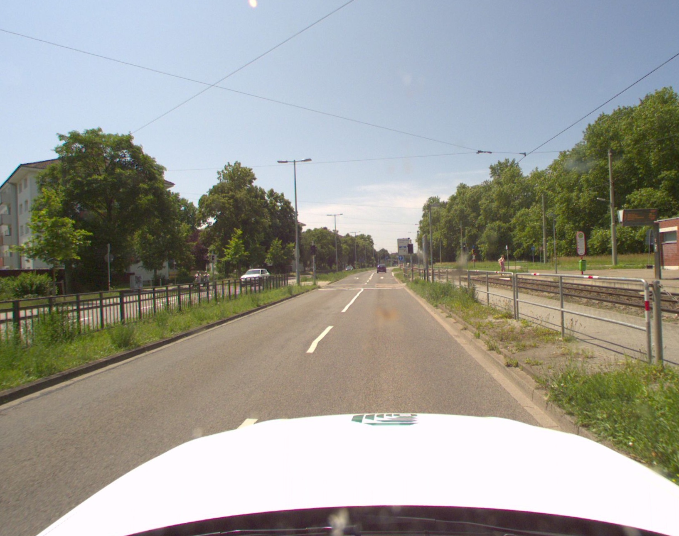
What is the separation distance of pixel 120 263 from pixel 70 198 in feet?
19.3

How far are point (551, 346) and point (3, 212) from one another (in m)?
72.6

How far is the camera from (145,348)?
784cm

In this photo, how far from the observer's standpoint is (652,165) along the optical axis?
51.7 meters

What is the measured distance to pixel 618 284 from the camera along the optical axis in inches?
672

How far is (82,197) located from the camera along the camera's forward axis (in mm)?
33510

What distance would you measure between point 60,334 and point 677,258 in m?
31.3

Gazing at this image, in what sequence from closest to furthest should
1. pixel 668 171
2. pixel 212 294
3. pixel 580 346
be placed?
pixel 580 346, pixel 212 294, pixel 668 171

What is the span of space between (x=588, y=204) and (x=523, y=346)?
197 feet

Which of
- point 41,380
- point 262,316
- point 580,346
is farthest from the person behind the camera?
point 262,316

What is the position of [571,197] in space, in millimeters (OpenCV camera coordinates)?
(36824, -10944, 60101)

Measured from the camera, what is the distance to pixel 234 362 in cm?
665

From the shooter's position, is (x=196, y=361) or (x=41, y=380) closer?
(x=41, y=380)

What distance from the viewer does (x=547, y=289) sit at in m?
17.7

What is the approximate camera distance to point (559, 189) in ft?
217

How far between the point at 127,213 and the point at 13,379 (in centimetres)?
3343

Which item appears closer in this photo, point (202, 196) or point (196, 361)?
point (196, 361)

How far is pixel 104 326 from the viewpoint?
968 cm

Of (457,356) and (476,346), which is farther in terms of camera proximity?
(476,346)

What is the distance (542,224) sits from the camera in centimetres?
6792

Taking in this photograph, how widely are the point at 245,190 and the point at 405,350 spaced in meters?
61.1

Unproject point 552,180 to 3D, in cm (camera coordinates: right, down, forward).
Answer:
(3953, -1600, 7057)

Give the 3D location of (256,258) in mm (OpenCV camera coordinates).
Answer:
(-11075, -1353, 56334)
